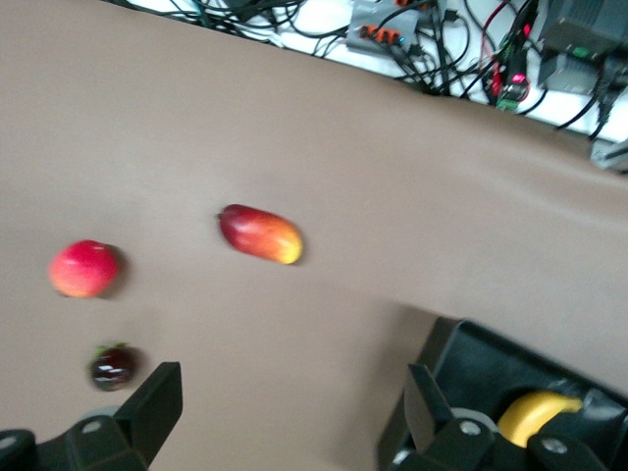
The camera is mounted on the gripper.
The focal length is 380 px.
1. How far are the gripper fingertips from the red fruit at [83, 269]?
Approximately 449 mm
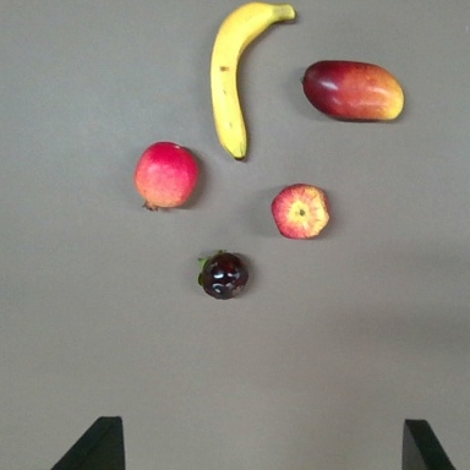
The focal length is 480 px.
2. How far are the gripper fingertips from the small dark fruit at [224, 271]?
Approximately 441 mm
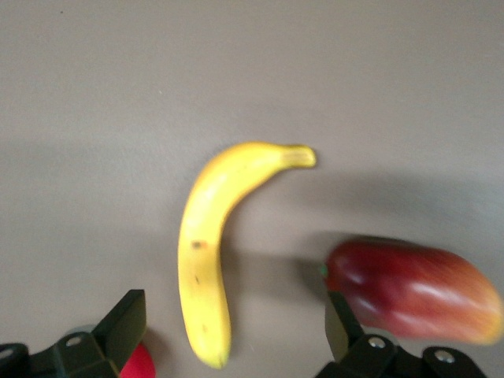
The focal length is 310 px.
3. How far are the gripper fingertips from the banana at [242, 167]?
Approximately 105 mm
